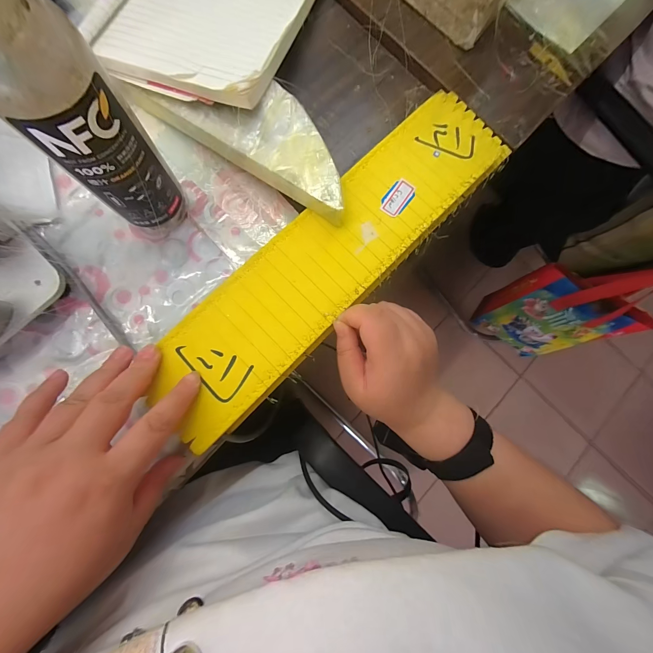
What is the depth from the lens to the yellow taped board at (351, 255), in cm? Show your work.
Edge pixels: (153, 401), (459, 100)
True size parallel to the image plane ~ 34.8 cm
Size in pixels = sqrt((459 - 153)**2 + (401 - 100)**2) = 429 px
Focal length ~ 300 px
Distance = focal length * true size / size in pixels = 300 * 34.8 / 429 = 24.3 cm
